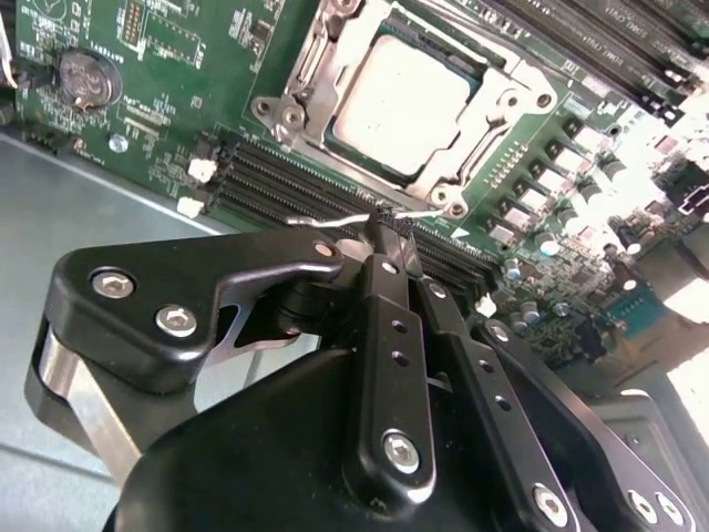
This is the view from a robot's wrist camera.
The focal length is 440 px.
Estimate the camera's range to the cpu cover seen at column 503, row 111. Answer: ~164mm
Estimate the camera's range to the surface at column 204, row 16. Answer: ~158mm
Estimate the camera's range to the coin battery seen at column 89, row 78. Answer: ~170mm
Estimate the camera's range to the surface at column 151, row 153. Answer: ~195mm
